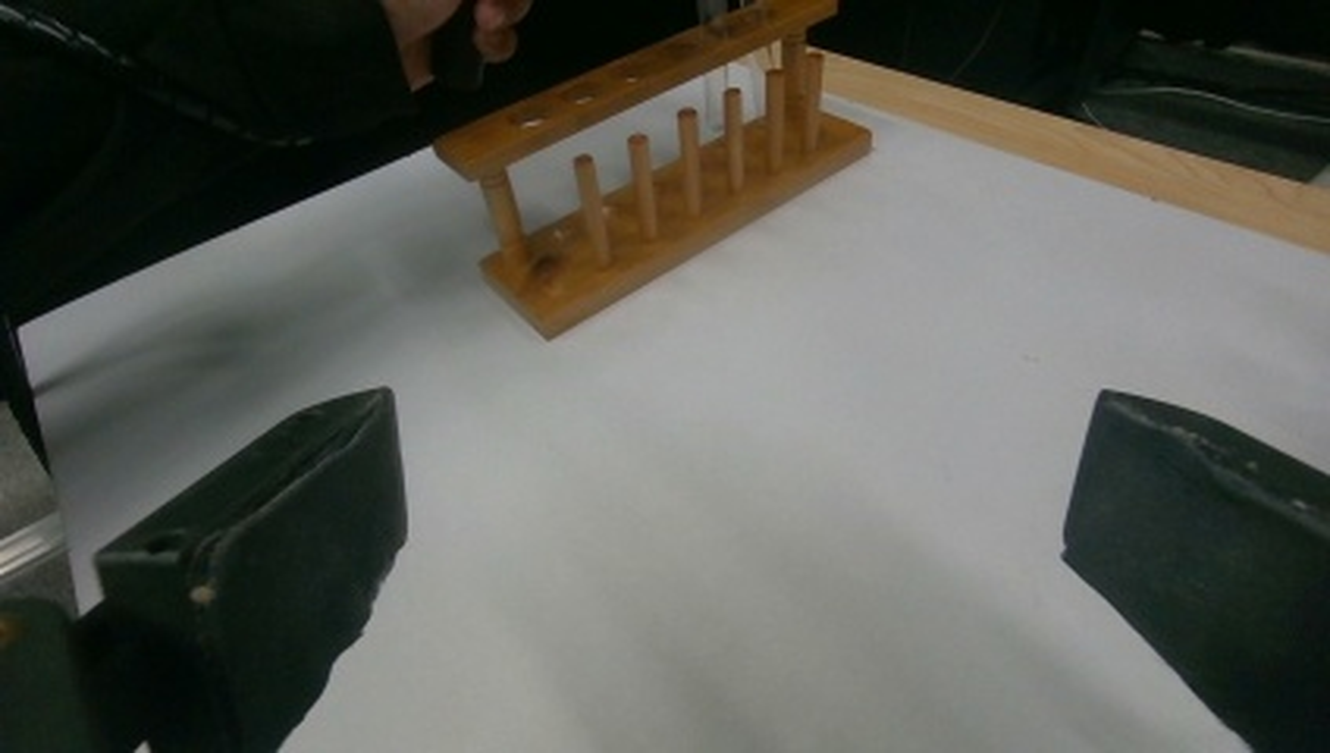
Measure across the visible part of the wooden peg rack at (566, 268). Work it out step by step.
True span: about 19.6 cm
Edges: (498, 235), (819, 100)
Span in the image = sqrt((819 - 498)^2 + (235 - 100)^2) = 348 px
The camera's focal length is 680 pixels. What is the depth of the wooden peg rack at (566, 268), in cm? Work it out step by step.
Distance from the camera = focal length * true span / span in the image = 680 * 19.6 / 348 = 38.3 cm
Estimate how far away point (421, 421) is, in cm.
30.9
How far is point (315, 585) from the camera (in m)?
0.069
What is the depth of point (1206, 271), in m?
0.316
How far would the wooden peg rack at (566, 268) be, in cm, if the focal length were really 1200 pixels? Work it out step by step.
Distance from the camera = focal length * true span / span in the image = 1200 * 19.6 / 348 = 67.6 cm
